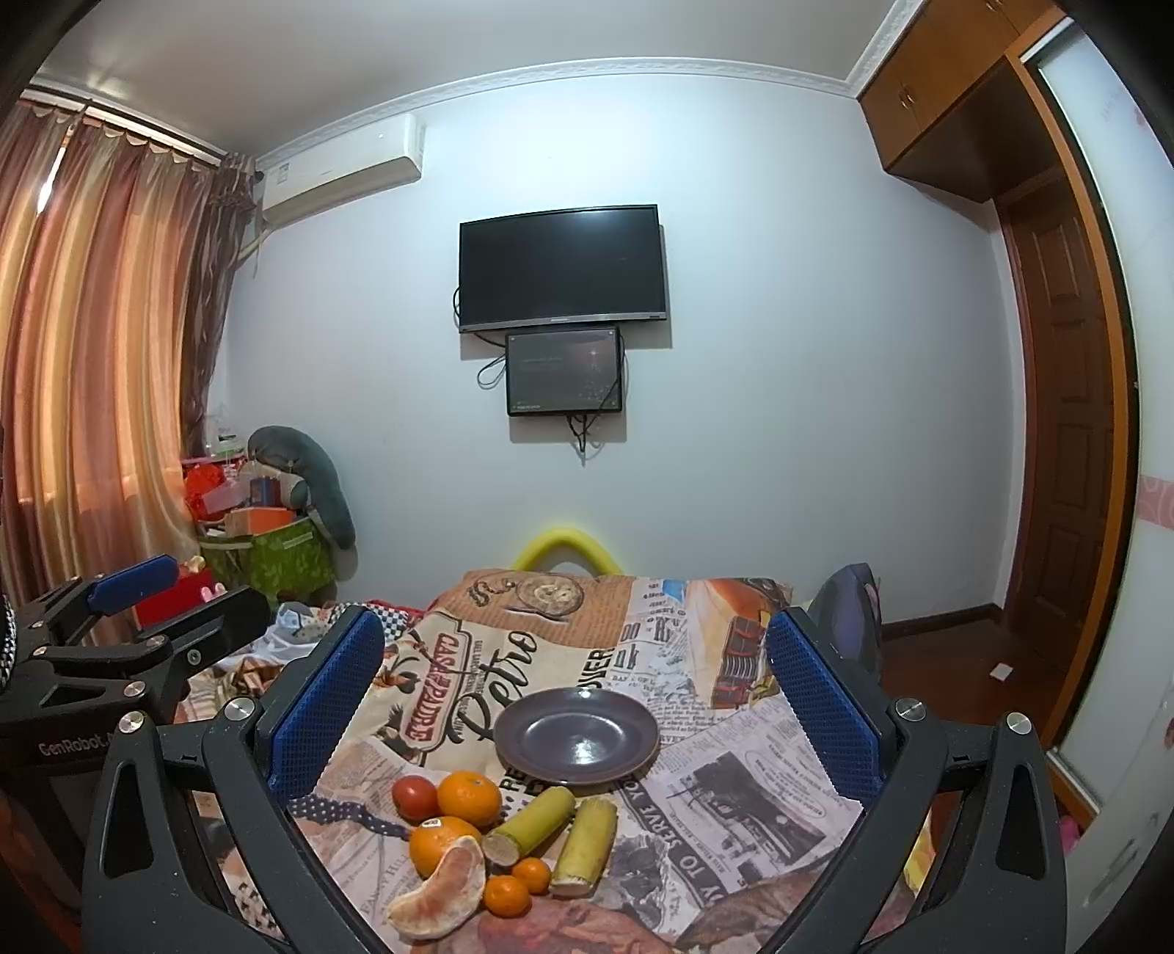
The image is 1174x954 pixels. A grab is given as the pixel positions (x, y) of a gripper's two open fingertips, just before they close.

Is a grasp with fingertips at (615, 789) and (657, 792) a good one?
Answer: No

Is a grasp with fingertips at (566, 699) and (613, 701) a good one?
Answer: No

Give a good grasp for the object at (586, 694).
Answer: [[618, 736], [674, 745]]

